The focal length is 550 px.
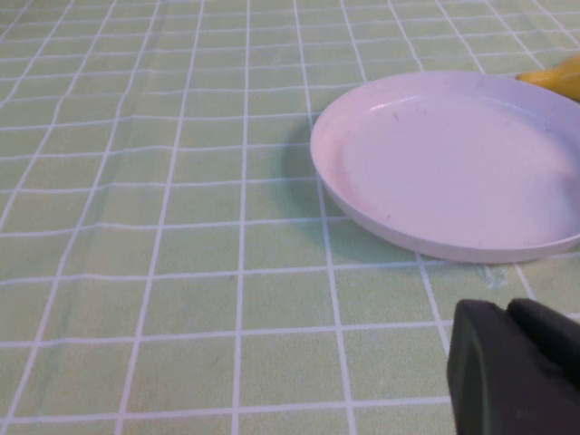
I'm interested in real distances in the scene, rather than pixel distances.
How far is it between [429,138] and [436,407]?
0.203m

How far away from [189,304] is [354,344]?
0.284ft

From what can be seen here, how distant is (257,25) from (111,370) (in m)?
0.397

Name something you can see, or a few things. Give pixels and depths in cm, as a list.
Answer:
- pink plate (453, 163): 35.6 cm

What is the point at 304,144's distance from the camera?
0.386 metres

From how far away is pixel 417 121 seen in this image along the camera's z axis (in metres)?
0.395

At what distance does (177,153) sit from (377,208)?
0.148 m

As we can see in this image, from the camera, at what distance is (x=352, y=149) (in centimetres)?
37.3

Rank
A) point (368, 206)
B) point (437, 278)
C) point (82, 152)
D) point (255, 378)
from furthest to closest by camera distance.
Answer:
point (82, 152) → point (368, 206) → point (437, 278) → point (255, 378)

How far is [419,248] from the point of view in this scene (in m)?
0.291

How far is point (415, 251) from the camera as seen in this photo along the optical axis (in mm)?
294

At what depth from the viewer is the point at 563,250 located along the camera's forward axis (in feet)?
0.937

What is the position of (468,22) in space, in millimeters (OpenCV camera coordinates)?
(177, -197, 535)

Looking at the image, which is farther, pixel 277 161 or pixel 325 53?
pixel 325 53

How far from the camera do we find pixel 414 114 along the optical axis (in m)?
0.401

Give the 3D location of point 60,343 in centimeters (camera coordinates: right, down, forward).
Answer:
(-11.0, 5.7, 26.7)

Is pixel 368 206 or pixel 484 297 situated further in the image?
pixel 368 206

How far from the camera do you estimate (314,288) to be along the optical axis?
28.6 centimetres
